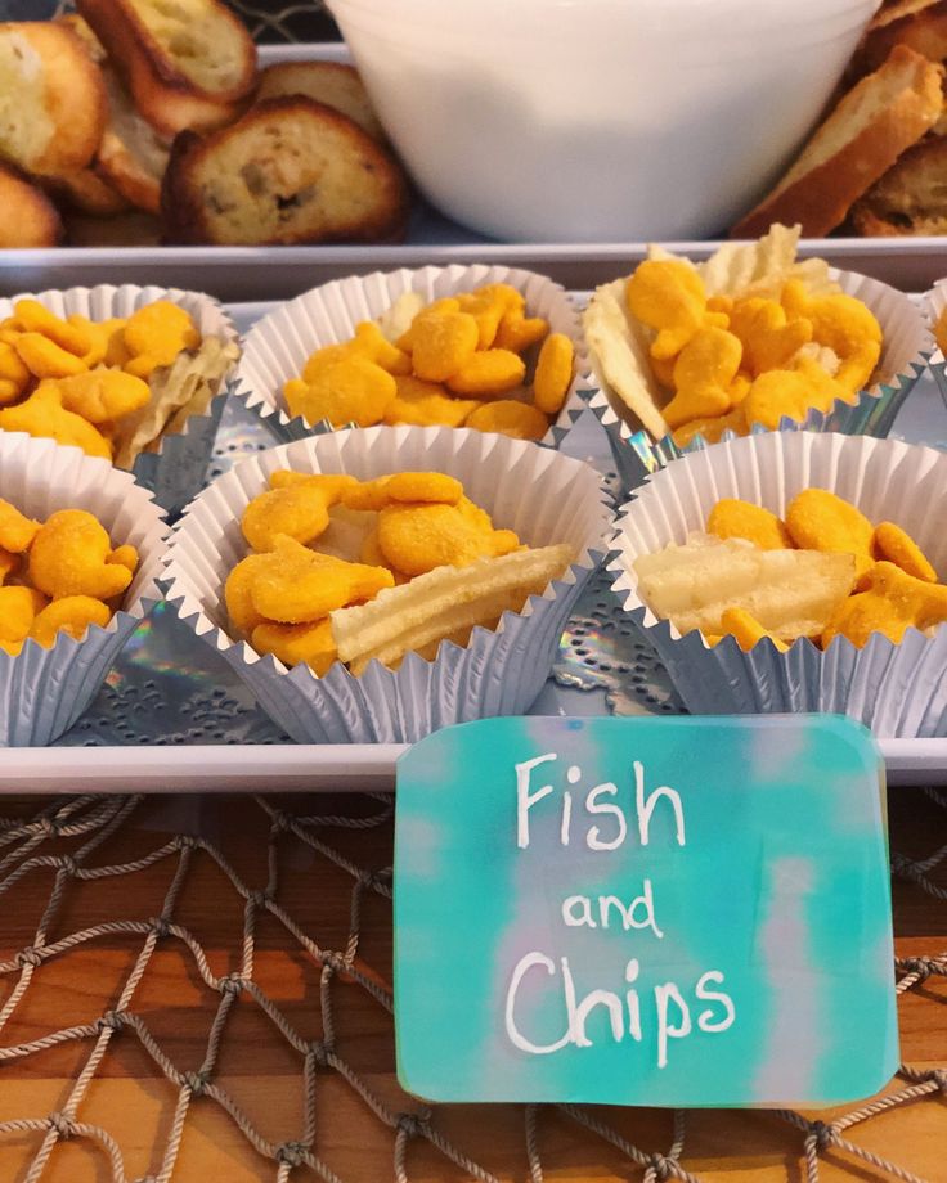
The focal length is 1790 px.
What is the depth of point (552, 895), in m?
0.227
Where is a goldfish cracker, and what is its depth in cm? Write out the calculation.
Location: (309, 583)
Opposite edges: (250, 585), (393, 581)
Size in pixels = sqrt((393 - 250)^2 + (585 - 581)^2) = 143 px
Physical size ≈ 2.1 cm
Distance = focal length * physical size / size in pixels = 1790 * 2.1 / 143 = 26.3 cm
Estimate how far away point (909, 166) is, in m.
0.373
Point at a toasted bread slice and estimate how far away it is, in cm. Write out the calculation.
Location: (282, 181)
Opposite edges: (164, 184), (403, 179)
Size in pixels = sqrt((403 - 164)^2 + (184 - 179)^2) = 239 px
Physical size ≈ 5.1 cm
Distance = focal length * physical size / size in pixels = 1790 * 5.1 / 239 = 38.2 cm
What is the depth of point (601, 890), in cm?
22.8
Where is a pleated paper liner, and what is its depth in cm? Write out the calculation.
Location: (417, 682)
Opposite edges: (189, 624), (602, 543)
Size in pixels = sqrt((602 - 189)^2 + (624 - 543)^2) = 421 px
Physical size ≈ 6.6 cm
Distance = focal length * physical size / size in pixels = 1790 * 6.6 / 421 = 28.1 cm
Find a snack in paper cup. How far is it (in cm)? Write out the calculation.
Location: (403, 605)
Opposite edges: (171, 601), (600, 554)
Size in pixels = sqrt((600 - 171)^2 + (601 - 554)^2) = 432 px
Physical size ≈ 6.6 cm
Distance = focal length * physical size / size in pixels = 1790 * 6.6 / 432 = 27.3 cm
